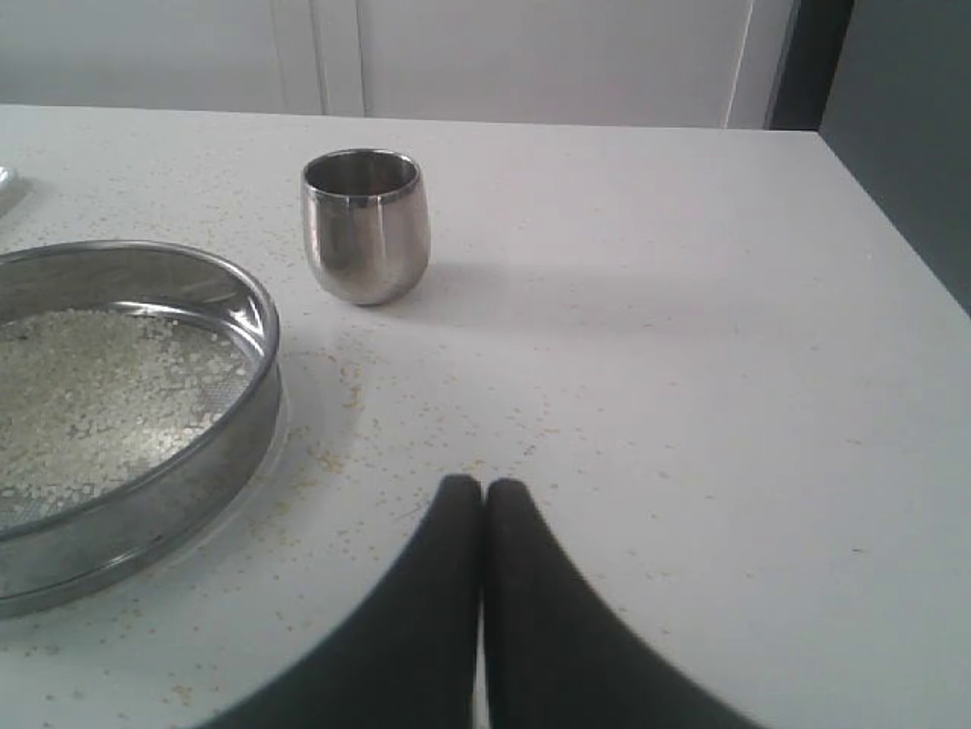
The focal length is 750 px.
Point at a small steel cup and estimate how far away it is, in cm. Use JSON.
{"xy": [366, 205], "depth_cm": 40.2}
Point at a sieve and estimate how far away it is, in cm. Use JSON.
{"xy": [193, 302], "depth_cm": 42.4}
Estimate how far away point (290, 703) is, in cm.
6.0
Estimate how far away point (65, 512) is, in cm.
26.6
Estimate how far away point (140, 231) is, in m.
0.524
